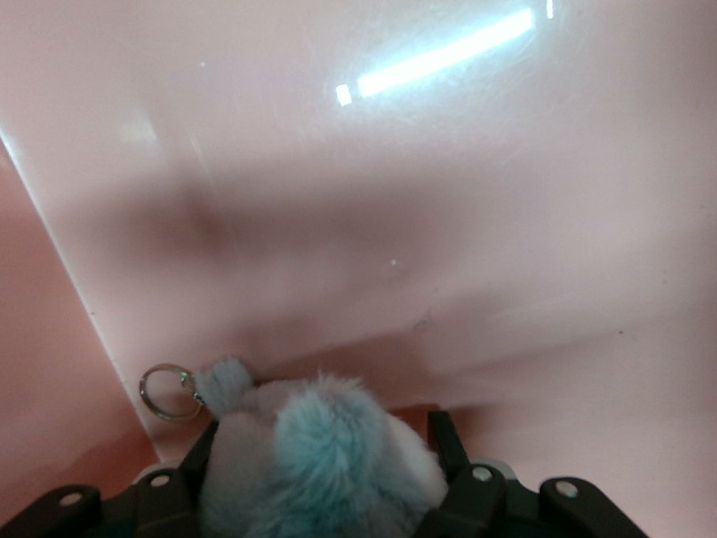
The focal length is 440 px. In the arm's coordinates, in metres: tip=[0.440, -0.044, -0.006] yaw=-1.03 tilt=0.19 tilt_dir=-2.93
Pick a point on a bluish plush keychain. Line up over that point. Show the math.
Bluish plush keychain: at (319, 454)
Where the gripper would land: (332, 428)
Error right in the picture ≈ 0.002 m
Error up in the picture ≈ 0.022 m (measured parallel to the ground, though from here the point appears below the landing spot)
Picture right, in the arm's axes = (cos(yaw), sin(yaw)) = (cos(-1.03), sin(-1.03)) = (0.515, -0.857)
Picture up, in the arm's axes = (-sin(yaw), cos(yaw)) = (0.857, 0.515)
Move = error right × picture right + error up × picture up = 0.002 × (0.515, -0.857) + 0.022 × (0.857, 0.515) = (0.020, 0.010) m
Target = tip + move = (0.440, -0.044) + (0.020, 0.010) = (0.460, -0.034) m
Length of the move = √(0.020² + 0.010²) = 0.022 m
Lined up before moving (within 0.02 m)? 0.022 ≥ 0.02, so no
